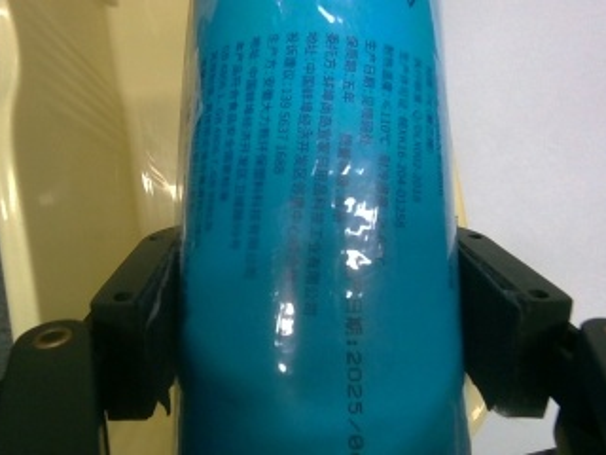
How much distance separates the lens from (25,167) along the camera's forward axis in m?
0.14

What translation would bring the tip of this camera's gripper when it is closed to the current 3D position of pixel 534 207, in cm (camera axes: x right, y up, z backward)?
(18.6, 2.4, -23.3)

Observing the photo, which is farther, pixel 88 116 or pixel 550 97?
pixel 550 97

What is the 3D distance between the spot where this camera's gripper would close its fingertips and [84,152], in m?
0.15

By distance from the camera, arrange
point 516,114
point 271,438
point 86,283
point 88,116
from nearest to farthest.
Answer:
point 271,438
point 86,283
point 88,116
point 516,114

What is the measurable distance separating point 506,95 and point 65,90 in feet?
1.05

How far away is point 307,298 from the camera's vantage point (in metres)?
0.07

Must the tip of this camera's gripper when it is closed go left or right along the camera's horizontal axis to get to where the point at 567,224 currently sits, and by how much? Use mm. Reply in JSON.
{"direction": "right", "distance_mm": 215}

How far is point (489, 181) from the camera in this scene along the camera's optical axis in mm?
340

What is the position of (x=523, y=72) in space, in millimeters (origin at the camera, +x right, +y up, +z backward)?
(177, 125, -345)

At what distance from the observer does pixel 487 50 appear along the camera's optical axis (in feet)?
1.11

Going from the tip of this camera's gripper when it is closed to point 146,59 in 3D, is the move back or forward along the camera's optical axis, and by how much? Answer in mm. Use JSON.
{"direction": "forward", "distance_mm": 171}

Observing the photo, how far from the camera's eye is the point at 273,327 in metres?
0.07

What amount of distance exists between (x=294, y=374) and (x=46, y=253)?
128 millimetres

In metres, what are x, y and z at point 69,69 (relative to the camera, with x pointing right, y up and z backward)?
(-0.119, 0.080, -0.199)

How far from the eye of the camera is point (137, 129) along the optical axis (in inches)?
11.17

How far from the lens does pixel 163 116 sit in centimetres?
28.7

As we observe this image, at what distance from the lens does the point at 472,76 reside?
336mm

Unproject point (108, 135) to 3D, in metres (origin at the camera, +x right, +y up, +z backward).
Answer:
(-0.123, 0.058, -0.251)

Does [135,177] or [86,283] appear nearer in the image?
[86,283]

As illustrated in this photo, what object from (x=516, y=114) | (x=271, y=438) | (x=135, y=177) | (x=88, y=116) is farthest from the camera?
(x=516, y=114)

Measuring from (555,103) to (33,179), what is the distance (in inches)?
14.87

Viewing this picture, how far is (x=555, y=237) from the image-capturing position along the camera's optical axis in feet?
1.15

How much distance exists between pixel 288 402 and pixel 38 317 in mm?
114

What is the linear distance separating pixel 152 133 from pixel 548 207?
1.040ft

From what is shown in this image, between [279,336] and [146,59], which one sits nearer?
[279,336]
